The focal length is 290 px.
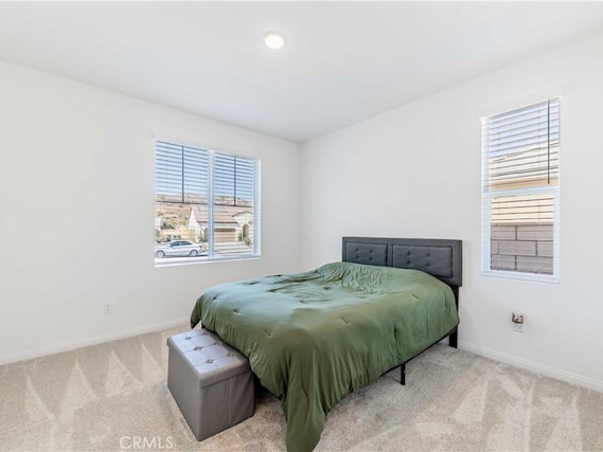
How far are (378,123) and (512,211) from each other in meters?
1.84

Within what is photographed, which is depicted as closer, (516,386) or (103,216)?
(516,386)

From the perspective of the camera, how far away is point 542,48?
90.6 inches

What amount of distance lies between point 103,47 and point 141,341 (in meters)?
2.75

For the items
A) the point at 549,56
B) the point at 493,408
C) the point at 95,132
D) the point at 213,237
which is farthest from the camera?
the point at 213,237

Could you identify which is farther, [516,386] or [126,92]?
[126,92]

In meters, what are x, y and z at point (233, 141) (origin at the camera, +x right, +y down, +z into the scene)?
(-0.96, -1.20, 4.09)

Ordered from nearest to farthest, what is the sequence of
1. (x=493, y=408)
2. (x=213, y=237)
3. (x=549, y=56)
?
(x=493, y=408), (x=549, y=56), (x=213, y=237)

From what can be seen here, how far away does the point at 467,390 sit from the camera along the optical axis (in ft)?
6.92

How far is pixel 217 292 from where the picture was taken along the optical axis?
2491 millimetres

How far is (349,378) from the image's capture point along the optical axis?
166cm

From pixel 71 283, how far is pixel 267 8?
3.04 m

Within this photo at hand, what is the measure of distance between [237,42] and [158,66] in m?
0.86

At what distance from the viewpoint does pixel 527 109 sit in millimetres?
2497

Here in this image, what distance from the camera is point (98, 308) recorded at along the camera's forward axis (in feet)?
9.95

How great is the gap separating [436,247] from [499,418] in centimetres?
157

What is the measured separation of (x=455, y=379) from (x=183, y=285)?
3072 mm

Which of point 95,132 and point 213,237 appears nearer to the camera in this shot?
point 95,132

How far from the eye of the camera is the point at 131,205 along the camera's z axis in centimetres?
325

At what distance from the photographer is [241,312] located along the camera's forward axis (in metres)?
2.03

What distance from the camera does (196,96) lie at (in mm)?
3190

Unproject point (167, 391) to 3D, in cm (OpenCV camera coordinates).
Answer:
(-97, 120, 211)

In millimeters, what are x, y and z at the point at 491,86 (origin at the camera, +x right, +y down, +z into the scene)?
(1791, -1321, 2665)
